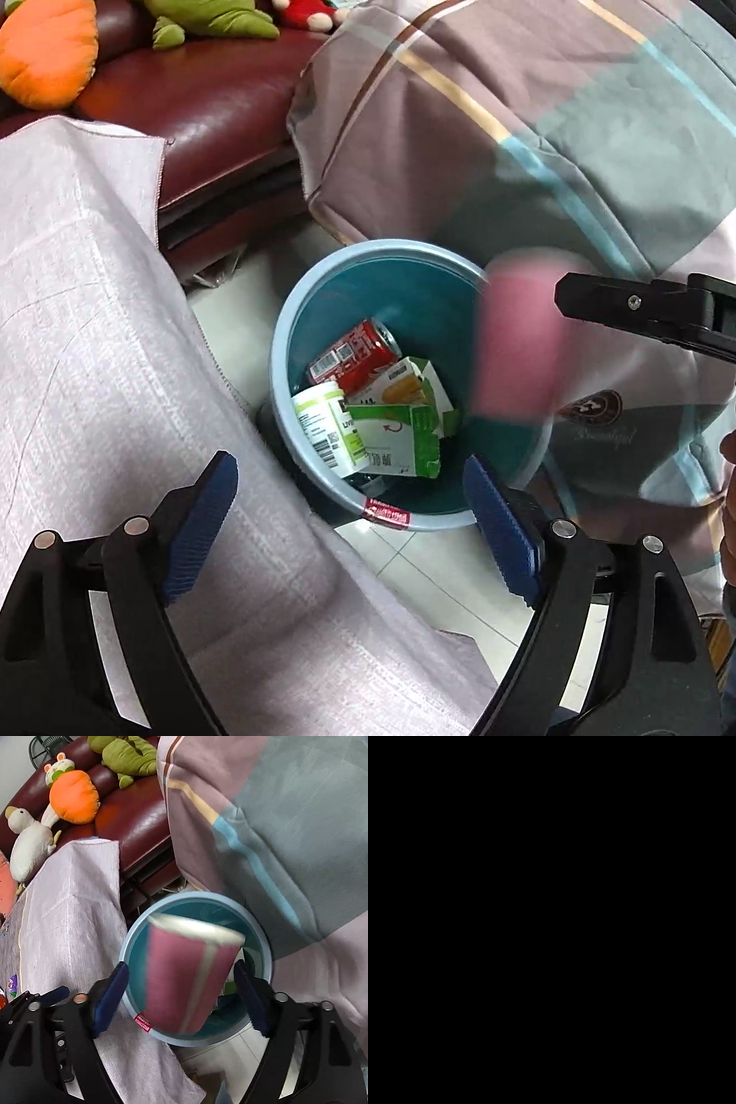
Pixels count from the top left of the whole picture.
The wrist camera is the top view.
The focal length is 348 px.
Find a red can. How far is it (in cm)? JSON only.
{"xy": [358, 356], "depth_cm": 35.2}
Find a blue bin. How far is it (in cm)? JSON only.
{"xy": [286, 363], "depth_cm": 22.2}
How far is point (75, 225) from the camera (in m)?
0.160
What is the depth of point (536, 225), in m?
0.225
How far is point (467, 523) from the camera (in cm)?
20.5
